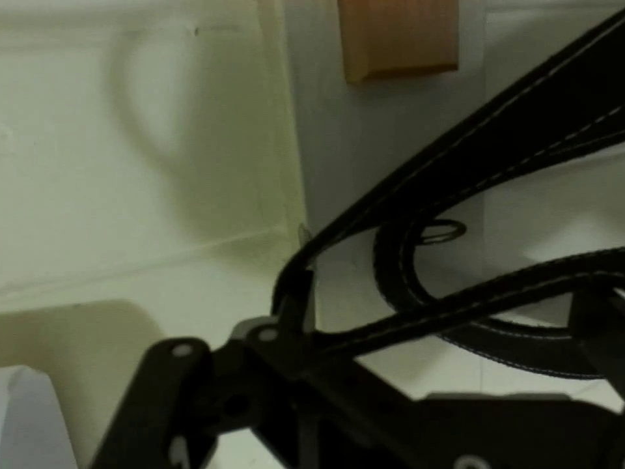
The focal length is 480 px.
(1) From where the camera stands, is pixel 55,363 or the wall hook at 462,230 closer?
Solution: Pixel 55,363.
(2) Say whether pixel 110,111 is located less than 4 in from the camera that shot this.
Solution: No.
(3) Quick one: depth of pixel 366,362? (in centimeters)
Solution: 22.4 cm.
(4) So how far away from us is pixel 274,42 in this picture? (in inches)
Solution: 7.0 in.
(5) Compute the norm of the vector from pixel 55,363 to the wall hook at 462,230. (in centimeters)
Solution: 18.2 cm.
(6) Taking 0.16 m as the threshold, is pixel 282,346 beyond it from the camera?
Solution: No.
